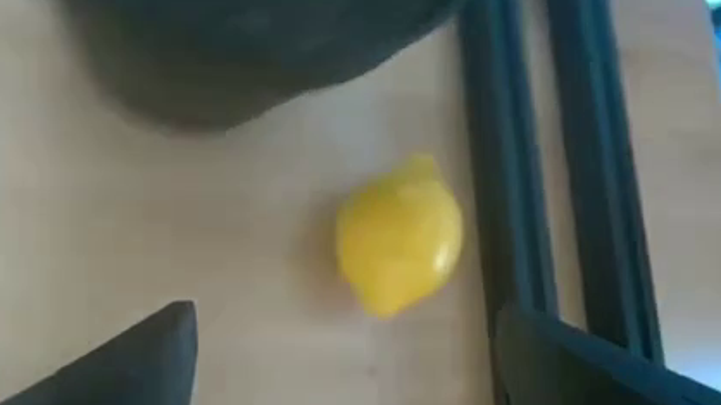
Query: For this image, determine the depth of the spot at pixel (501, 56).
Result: That's 0.239m.
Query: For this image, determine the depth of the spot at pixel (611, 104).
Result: That's 0.256m.
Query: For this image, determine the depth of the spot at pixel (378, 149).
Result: That's 0.215m.
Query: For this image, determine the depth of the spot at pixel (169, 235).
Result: That's 0.176m.
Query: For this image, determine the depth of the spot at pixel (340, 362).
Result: That's 0.189m.
